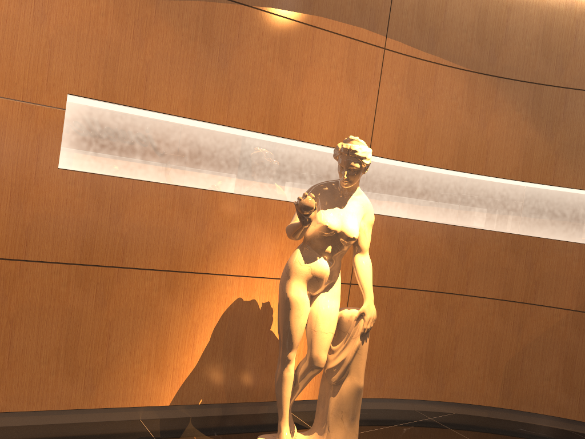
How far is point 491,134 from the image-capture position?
3.82 m

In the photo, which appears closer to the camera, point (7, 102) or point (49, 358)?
point (7, 102)

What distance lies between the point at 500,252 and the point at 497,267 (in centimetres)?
12

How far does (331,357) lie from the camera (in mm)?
2894

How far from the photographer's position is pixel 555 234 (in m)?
3.87

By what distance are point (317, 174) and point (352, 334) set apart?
1127mm

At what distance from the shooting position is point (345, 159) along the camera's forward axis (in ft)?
8.73

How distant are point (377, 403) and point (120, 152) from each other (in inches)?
101

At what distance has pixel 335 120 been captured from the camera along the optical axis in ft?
11.2

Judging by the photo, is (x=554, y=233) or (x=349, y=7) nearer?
(x=349, y=7)

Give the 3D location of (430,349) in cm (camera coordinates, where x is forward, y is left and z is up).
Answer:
(383, -104, -98)

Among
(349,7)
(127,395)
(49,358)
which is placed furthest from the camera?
(349,7)

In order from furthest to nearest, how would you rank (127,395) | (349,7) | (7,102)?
(349,7), (127,395), (7,102)

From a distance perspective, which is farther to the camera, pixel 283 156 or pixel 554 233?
pixel 554 233

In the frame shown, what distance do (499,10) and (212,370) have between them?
3297 millimetres

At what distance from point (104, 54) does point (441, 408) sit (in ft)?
11.3

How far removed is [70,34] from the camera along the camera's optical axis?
2.71 meters

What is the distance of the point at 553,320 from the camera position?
12.7 feet

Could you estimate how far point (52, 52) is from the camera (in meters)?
2.69

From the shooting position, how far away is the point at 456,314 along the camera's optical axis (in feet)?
12.6

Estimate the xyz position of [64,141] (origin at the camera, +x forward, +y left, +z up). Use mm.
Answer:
(2749, 1239, 423)

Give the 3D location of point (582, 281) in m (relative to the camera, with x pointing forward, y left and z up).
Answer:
(3.86, -2.21, -0.47)

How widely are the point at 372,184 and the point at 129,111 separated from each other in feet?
5.57
